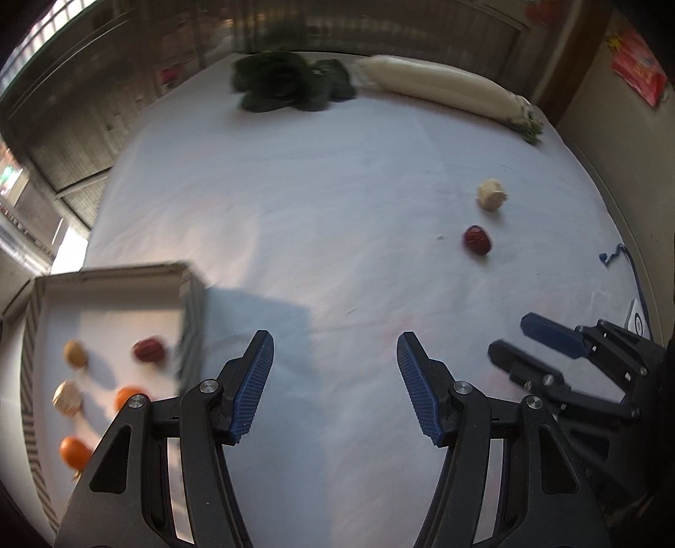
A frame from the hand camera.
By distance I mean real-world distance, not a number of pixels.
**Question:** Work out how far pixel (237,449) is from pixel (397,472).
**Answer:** 10.6 cm

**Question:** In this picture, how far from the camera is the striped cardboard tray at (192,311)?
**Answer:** 14.8 cm

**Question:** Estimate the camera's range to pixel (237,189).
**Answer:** 22.0 cm

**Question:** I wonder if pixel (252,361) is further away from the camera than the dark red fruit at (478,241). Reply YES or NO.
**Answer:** NO

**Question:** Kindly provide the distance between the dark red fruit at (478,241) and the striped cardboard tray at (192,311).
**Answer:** 22.5 cm

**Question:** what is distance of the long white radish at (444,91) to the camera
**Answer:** 28.9 cm

